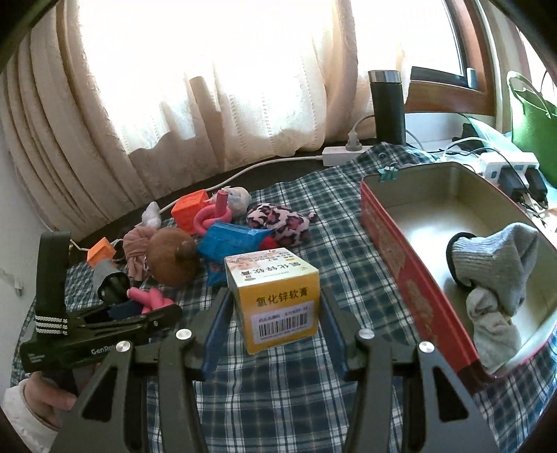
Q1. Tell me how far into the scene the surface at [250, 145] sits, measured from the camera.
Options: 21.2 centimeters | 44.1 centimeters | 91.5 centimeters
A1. 44.1 centimeters

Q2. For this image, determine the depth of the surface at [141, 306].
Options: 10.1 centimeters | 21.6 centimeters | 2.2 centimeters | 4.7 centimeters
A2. 21.6 centimeters

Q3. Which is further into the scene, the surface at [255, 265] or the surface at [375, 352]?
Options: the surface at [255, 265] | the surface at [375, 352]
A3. the surface at [255, 265]

